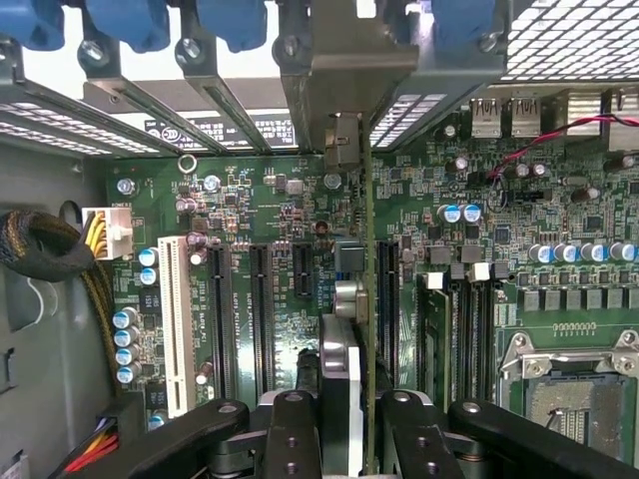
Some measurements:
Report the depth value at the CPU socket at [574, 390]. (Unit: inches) 7.7 inches
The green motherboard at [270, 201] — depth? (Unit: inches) 7.5 inches
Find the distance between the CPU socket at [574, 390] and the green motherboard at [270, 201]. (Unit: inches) 7.1 inches
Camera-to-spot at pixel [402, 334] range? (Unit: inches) 7.7 inches
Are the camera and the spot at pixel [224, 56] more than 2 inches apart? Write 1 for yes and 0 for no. 1
